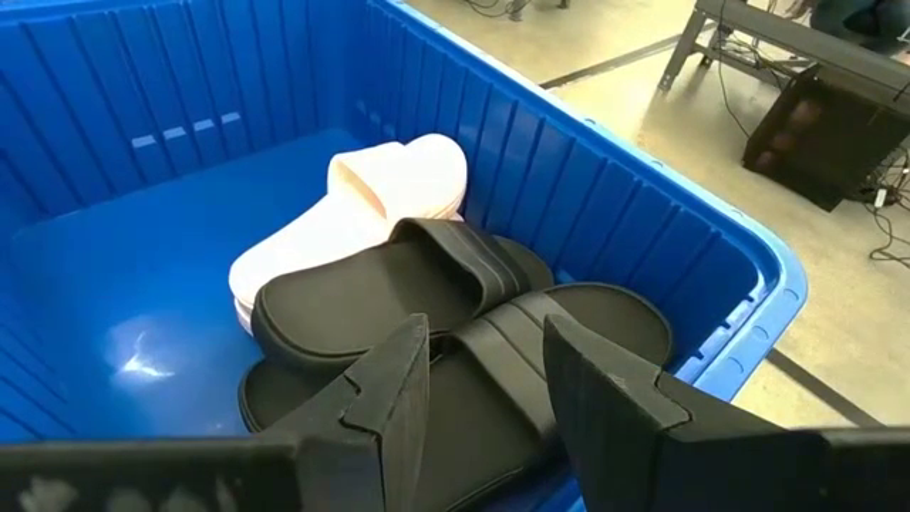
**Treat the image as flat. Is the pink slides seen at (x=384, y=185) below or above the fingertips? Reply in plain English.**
In the image, the pink slides seen at (x=384, y=185) is above the fingertips.

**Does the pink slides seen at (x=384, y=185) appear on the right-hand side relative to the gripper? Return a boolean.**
false

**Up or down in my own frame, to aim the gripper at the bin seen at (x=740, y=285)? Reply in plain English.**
In gripper coordinates, pointing straight at the bin seen at (x=740, y=285) requires the gripper to move down.

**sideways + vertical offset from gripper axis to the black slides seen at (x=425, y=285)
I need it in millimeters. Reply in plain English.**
The sideways and vertical offset from the gripper's axis to the black slides seen at (x=425, y=285) is 31 millimeters to the left and 92 millimeters down.

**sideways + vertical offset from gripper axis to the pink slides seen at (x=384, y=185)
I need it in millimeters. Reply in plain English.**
To line the gripper up with the pink slides seen at (x=384, y=185) in its own frame, it should move 69 millimeters to the left and 29 millimeters down.

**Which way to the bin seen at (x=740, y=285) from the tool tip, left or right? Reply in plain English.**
The side of the gripper that the bin seen at (x=740, y=285) is on is the right.

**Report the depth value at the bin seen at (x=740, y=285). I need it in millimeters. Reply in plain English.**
From where the picture was taken, the bin seen at (x=740, y=285) is about 303 millimeters away.

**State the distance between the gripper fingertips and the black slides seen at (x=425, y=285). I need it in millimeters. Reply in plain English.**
The black slides seen at (x=425, y=285) are located 251 millimeters from the end effector's fingertips.

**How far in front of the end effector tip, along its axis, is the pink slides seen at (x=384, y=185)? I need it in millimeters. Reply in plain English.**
Measured along the approach axis, the fingertips are short of the pink slides seen at (x=384, y=185) by 296 millimeters.

